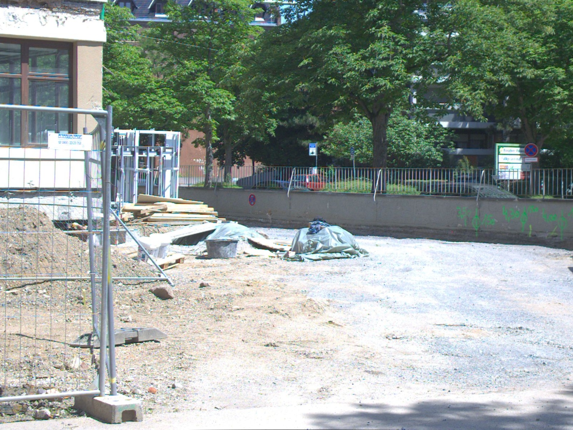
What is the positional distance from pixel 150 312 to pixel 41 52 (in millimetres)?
15932

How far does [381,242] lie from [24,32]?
9919 mm

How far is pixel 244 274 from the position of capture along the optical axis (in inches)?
784

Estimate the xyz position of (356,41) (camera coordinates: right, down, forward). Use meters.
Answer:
(2.25, -5.56, 39.62)

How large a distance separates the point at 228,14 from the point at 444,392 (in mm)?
40955

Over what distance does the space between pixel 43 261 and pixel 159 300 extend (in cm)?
217

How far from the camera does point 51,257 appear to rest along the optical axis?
55.3 feet

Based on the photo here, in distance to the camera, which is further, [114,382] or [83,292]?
[83,292]

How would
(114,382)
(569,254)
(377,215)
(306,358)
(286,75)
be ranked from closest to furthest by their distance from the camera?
(114,382) < (306,358) < (569,254) < (377,215) < (286,75)

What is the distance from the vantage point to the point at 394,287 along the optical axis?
18.5 metres

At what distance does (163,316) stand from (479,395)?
18.1 feet

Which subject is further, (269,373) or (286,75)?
(286,75)

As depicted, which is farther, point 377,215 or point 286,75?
point 286,75

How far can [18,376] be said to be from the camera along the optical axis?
31.6 ft

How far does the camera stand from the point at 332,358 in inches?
422

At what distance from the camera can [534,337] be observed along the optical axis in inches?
523

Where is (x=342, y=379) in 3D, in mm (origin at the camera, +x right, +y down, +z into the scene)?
(450, 1316, 9885)

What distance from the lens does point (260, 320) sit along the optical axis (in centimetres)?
1355

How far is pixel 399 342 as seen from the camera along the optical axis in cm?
1272

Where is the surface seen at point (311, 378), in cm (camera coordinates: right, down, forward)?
(20, 130, 984)

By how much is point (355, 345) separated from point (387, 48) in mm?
26204

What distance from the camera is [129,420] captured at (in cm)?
779

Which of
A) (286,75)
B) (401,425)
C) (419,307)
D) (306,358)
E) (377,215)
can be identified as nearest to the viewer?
(401,425)
